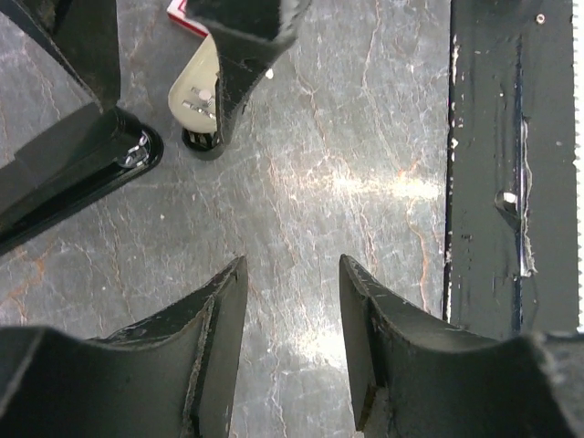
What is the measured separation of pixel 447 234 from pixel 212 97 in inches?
8.05

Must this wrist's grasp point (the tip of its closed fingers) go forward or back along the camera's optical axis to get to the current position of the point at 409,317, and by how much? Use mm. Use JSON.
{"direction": "back", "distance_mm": 65}

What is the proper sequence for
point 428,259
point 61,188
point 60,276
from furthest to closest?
point 428,259 → point 60,276 → point 61,188

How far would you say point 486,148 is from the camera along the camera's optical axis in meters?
0.297

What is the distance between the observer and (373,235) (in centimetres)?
27.8

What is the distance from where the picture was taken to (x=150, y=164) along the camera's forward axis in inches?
10.02

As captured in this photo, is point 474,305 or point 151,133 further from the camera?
point 474,305

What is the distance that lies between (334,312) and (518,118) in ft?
0.745

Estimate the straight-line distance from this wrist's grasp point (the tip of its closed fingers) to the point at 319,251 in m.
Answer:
0.123

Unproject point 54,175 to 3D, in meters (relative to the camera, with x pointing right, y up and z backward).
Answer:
(-0.137, 0.025, -0.200)

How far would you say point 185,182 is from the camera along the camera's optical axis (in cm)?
26.2

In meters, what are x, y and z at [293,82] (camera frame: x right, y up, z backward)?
(-0.003, 0.108, -0.280)

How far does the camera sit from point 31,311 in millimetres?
240

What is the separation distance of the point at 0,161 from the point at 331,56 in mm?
254

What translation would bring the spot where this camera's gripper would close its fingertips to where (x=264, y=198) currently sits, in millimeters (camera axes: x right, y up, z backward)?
(-23, 35, -119)

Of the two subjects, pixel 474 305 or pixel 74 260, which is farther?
pixel 474 305

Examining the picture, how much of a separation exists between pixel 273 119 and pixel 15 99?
183 mm

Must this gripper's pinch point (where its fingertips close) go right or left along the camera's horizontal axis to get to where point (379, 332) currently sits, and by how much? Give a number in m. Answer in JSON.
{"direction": "right", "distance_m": 0.020}

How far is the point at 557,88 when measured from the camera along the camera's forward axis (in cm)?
31.0

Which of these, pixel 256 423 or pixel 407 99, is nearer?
pixel 256 423

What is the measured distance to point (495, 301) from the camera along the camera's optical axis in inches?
11.22

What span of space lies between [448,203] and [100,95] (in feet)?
0.822

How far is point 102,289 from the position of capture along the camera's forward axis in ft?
0.811

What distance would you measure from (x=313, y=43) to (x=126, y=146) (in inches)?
6.58

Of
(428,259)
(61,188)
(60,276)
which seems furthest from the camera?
(428,259)

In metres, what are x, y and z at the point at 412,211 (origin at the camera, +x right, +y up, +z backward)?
(0.092, 0.007, -0.284)

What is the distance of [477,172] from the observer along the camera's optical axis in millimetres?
294
